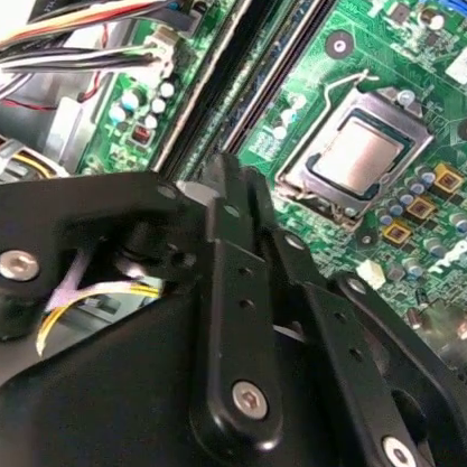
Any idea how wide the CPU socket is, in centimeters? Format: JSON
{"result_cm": 6.7}

